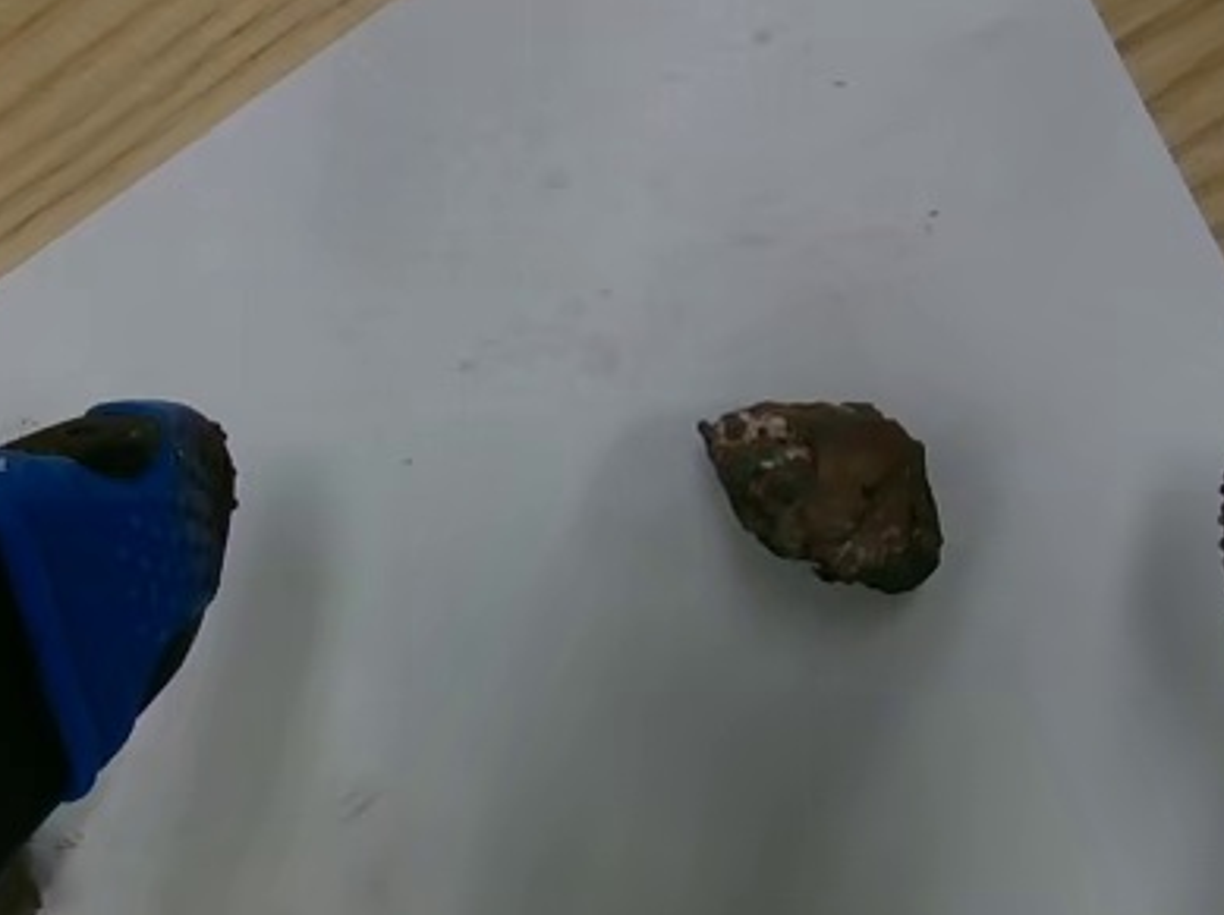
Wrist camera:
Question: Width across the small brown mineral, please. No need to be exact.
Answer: 0.02 metres

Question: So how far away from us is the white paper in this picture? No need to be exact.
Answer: 0.13 metres

